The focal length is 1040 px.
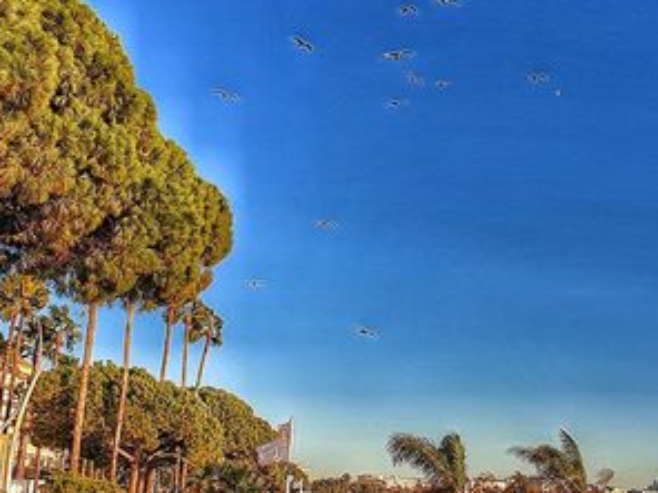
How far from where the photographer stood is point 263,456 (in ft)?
44.9

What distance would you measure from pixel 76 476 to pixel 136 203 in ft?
45.2

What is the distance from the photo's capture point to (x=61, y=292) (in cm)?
2227

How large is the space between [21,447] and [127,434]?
4.91 metres

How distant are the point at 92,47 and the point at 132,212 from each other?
3262mm

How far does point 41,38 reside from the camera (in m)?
16.5

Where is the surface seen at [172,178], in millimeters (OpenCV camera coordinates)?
(-3266, -1432, 22596)

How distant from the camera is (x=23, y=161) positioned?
1682 centimetres

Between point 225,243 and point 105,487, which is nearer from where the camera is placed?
point 225,243

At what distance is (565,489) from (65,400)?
25162 millimetres

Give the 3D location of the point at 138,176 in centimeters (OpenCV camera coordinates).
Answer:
(-356, -133, 2037)

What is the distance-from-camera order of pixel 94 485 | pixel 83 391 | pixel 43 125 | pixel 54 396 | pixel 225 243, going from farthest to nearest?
pixel 54 396 → pixel 83 391 → pixel 94 485 → pixel 225 243 → pixel 43 125

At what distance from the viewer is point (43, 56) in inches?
645

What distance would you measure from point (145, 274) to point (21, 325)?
101ft

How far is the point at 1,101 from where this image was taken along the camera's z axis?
51.8 feet

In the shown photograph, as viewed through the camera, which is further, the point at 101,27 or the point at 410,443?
the point at 410,443

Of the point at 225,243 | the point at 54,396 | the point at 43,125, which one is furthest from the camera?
the point at 54,396

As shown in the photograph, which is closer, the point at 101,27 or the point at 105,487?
the point at 101,27

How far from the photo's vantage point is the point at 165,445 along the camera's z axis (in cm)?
5753

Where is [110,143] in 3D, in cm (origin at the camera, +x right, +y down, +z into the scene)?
(-381, -182, 1898)

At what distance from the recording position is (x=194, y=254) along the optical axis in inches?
912

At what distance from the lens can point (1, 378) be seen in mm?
51953

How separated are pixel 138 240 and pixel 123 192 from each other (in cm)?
114
